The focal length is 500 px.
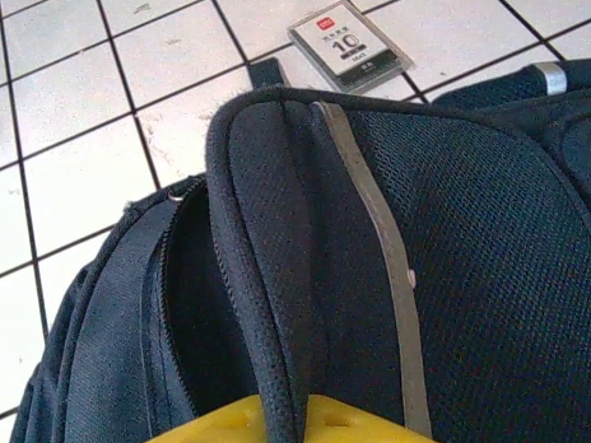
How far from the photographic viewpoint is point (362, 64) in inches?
14.91

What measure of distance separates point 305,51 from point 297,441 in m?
0.370

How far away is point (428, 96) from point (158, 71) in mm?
221

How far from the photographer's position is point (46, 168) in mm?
389

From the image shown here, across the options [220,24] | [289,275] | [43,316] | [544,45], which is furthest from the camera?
[220,24]

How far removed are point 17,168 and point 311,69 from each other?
0.813ft

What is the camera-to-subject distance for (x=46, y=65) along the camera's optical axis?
17.76 inches

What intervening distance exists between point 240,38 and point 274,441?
40.5cm

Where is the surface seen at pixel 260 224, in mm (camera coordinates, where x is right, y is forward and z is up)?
(-7, 96, -1)

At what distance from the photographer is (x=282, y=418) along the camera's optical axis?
0.071m

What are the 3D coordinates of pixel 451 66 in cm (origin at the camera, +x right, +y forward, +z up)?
(11.4, 37.8, 11.4)

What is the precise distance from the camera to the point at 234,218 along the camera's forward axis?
9.4 centimetres

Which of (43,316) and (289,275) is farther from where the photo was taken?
(43,316)

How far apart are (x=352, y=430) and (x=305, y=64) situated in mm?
362

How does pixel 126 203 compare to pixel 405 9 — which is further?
pixel 405 9

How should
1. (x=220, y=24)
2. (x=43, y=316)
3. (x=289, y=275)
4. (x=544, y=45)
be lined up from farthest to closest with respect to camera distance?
1. (x=220, y=24)
2. (x=544, y=45)
3. (x=43, y=316)
4. (x=289, y=275)

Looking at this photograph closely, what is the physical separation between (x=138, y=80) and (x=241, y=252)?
0.375 m

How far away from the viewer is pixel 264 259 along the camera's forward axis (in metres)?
0.091

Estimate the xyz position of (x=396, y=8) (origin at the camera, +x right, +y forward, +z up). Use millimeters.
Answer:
(82, 417, 173)

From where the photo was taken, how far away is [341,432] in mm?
74

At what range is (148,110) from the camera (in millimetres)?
403

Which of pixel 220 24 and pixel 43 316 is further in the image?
pixel 220 24

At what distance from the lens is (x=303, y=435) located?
72 mm
